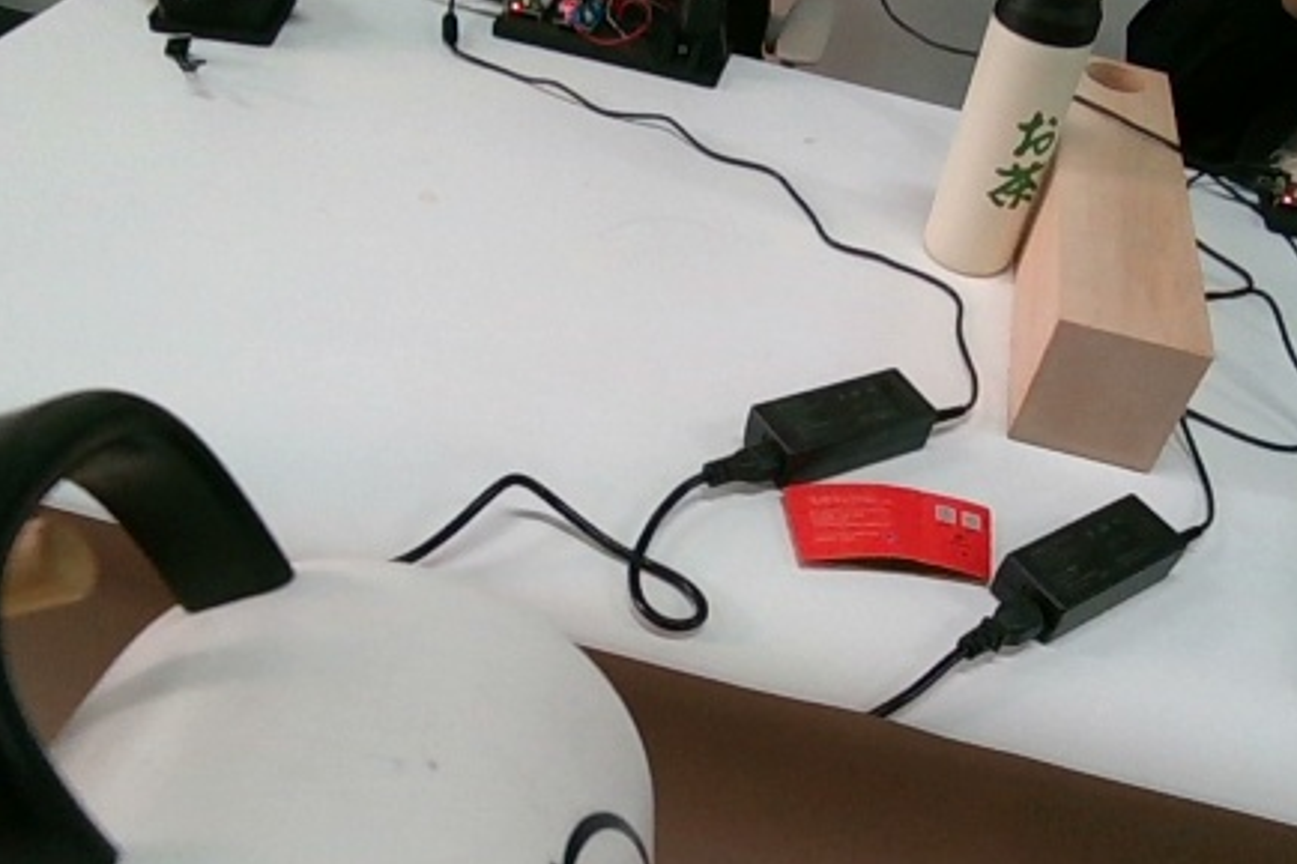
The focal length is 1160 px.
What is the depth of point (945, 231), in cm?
85.3
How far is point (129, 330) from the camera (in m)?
0.669
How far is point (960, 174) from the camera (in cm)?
82.2
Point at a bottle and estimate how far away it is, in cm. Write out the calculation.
Position in the image: (1044, 28)
Edges: (970, 93), (1061, 124)
Apparent size = √((1061 − 970)² + (124 − 93)²) = 96 px
Real size ≈ 6.5 cm
Distance = focal length × real size ÷ apparent size = 1160 × 6.5 ÷ 96 = 78.5 cm
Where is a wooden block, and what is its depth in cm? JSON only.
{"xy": [1110, 291], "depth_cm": 69.8}
